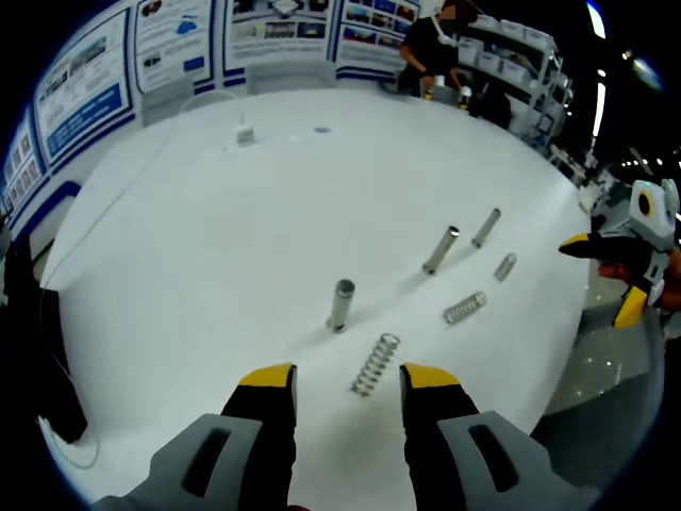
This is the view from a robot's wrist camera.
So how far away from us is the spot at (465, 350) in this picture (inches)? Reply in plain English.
The spot at (465, 350) lies at roughly 6.8 in from the camera.
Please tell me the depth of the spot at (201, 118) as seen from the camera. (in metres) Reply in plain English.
Seen from the camera, the spot at (201, 118) lies at a depth of 0.502 m.
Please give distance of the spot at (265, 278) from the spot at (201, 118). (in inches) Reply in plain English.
The spot at (265, 278) and the spot at (201, 118) sit about 26.5 in from each other.
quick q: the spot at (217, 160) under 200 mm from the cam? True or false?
false
